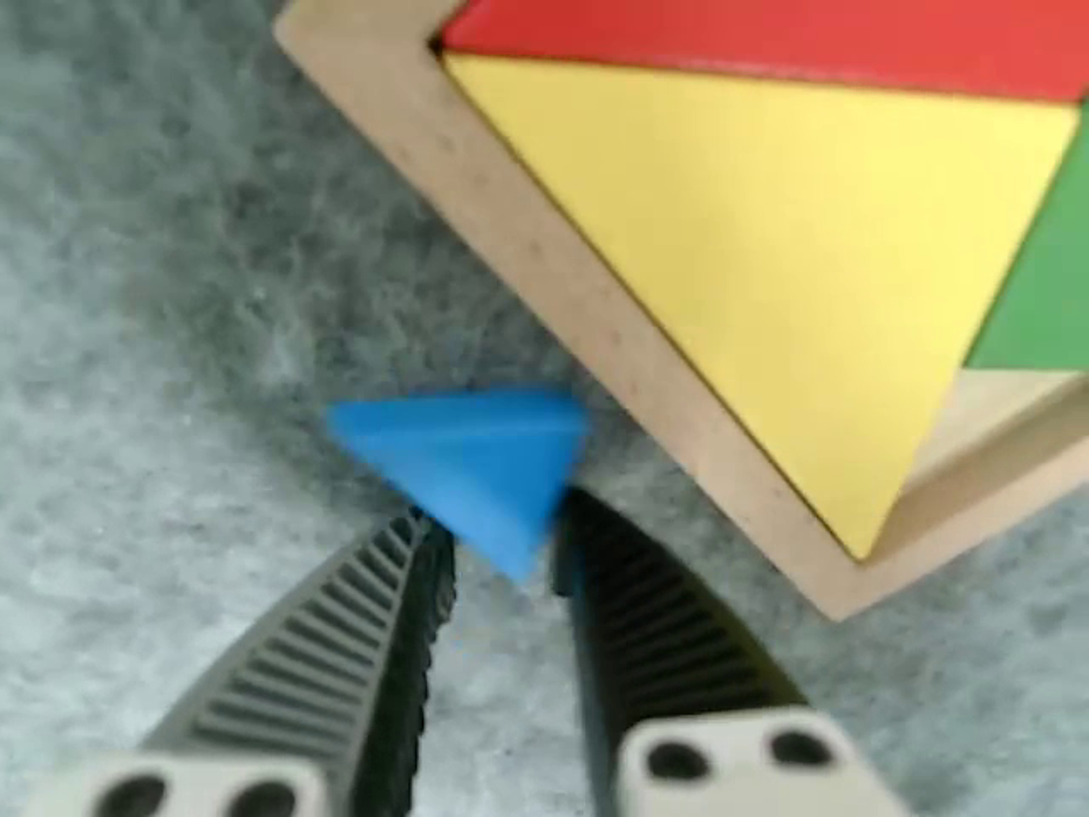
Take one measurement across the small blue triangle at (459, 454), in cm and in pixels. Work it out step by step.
True size: about 2.4 cm
Edges: (418, 506), (513, 388)
Size in pixels = sqrt((513 - 418)^2 + (506 - 388)^2) = 151 px
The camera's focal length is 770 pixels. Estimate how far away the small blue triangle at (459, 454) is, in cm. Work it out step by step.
Depth = focal length * true size / size in pixels = 770 * 2.4 / 151 = 12.2 cm
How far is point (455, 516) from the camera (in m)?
0.118
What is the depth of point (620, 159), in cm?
9.4
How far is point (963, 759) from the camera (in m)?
0.218
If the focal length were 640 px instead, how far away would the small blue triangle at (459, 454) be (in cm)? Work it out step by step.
Depth = focal length * true size / size in pixels = 640 * 2.4 / 151 = 10.2 cm
